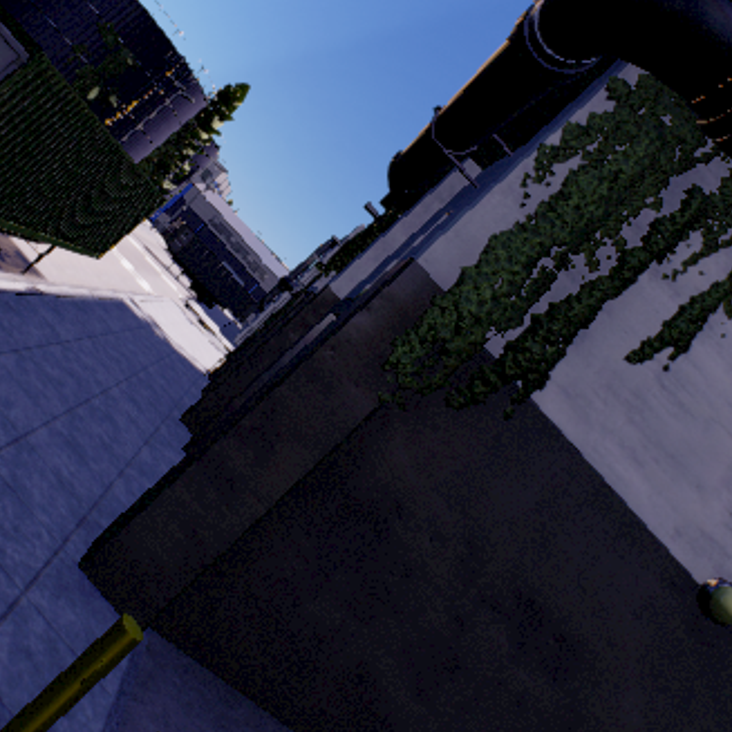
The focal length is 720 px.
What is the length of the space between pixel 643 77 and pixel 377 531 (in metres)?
6.19

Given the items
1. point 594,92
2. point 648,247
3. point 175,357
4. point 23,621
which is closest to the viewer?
point 23,621

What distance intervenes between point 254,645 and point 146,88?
5292 centimetres

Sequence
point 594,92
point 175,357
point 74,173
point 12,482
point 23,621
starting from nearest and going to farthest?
1. point 23,621
2. point 12,482
3. point 594,92
4. point 74,173
5. point 175,357

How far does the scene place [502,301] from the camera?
26.8 feet

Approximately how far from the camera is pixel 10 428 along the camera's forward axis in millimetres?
8704

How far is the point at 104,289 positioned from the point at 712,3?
20.2 m

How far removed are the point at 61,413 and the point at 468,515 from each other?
608 cm

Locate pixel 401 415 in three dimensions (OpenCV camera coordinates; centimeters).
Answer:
(38, 50, 881)

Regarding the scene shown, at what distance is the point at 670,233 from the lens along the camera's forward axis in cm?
899

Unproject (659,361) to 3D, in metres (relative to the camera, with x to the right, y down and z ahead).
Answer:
(3.50, -0.16, 9.23)

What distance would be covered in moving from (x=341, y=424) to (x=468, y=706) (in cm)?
359

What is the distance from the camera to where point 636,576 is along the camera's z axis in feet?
30.8

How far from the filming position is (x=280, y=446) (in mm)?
8120

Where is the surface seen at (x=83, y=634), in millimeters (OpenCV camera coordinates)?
(-2687, 2451, 7101)

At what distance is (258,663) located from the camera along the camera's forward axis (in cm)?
879

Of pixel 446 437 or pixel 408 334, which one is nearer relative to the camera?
pixel 408 334

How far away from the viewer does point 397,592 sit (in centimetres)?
897

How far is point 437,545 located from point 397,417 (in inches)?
59.9

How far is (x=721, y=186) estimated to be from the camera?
9.14 meters

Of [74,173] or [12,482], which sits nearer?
[12,482]

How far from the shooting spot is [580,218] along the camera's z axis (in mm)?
8293

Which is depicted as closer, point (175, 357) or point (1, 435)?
point (1, 435)
